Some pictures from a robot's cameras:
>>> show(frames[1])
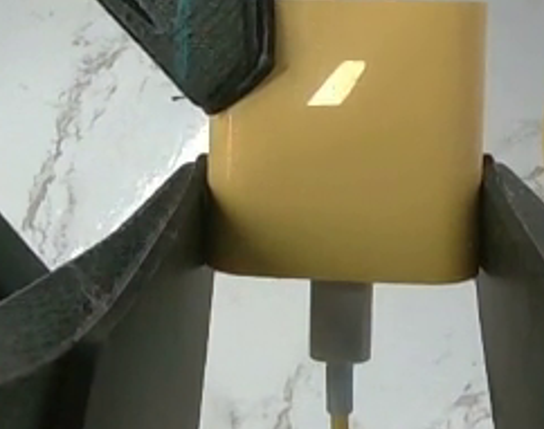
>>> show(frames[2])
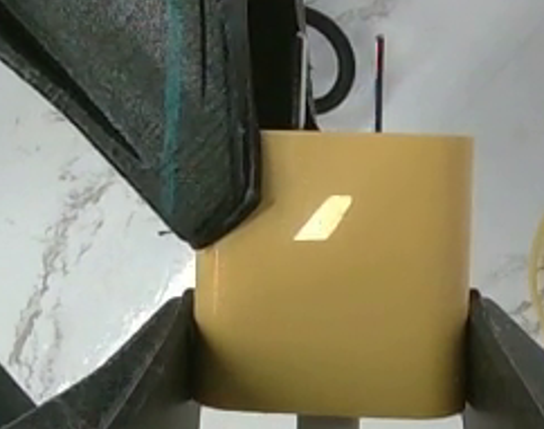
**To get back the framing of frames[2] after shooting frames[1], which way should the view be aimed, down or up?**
Up

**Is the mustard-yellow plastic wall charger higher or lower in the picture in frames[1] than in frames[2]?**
Higher

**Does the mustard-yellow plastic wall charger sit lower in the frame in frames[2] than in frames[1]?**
Yes

